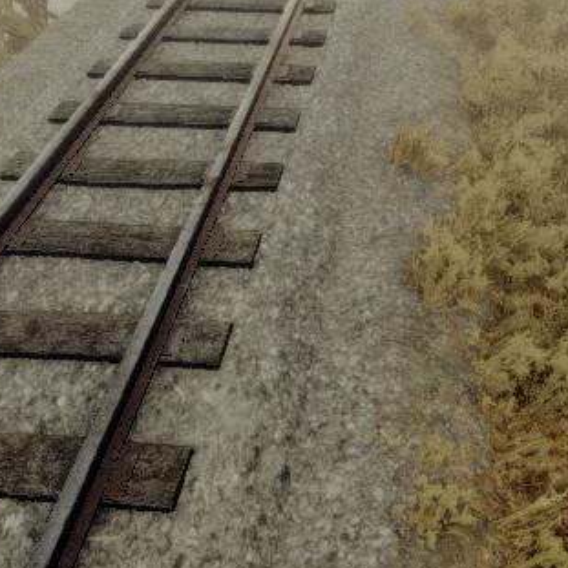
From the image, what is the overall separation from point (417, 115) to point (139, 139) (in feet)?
9.35

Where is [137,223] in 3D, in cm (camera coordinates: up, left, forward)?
(47, 115, 518)

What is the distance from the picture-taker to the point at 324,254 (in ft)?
15.8

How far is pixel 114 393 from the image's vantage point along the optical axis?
360 cm

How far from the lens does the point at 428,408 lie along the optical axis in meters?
3.69

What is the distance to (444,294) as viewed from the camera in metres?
4.14

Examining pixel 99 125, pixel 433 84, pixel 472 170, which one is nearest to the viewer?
pixel 472 170

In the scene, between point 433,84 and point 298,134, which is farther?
point 433,84

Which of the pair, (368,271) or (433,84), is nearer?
(368,271)

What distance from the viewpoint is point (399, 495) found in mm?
3261

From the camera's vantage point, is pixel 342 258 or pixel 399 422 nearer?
pixel 399 422

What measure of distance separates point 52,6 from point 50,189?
293 inches

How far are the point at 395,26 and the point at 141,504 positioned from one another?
7.10 m

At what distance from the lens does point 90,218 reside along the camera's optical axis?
17.4 ft

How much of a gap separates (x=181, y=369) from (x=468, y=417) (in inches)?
76.2

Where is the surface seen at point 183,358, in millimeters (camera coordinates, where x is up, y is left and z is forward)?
(-509, 628, 3964)

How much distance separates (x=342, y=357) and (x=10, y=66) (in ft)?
20.3

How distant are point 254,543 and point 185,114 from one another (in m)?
4.55

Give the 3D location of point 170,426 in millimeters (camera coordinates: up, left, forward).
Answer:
(-882, 664, 3650)

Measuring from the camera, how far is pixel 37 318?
441cm

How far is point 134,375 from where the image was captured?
12.2 ft

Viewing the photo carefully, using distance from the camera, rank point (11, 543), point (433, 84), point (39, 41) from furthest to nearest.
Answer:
point (39, 41)
point (433, 84)
point (11, 543)

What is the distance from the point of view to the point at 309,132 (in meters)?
6.00
